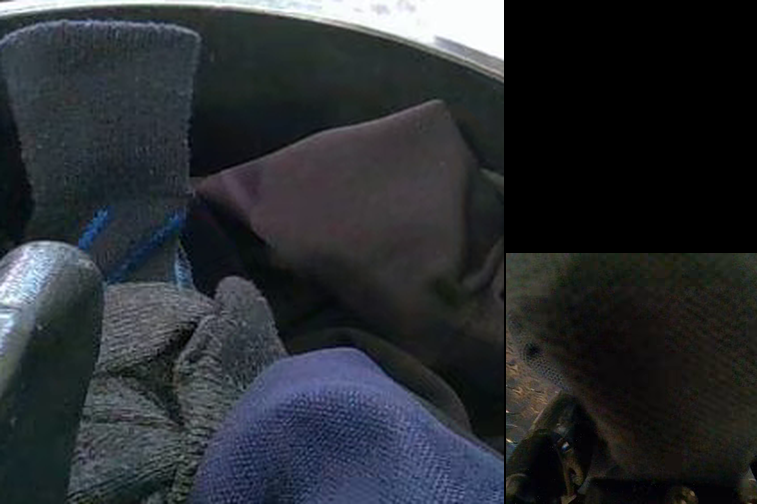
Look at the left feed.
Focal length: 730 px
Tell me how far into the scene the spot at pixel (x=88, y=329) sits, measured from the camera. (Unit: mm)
96 mm
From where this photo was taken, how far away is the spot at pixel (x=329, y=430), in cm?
9.9 cm
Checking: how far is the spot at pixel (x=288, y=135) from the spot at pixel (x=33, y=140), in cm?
9.4 cm
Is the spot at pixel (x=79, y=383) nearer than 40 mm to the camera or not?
no
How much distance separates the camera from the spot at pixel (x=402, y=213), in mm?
193 mm
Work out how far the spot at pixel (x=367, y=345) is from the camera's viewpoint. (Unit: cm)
18.4 cm
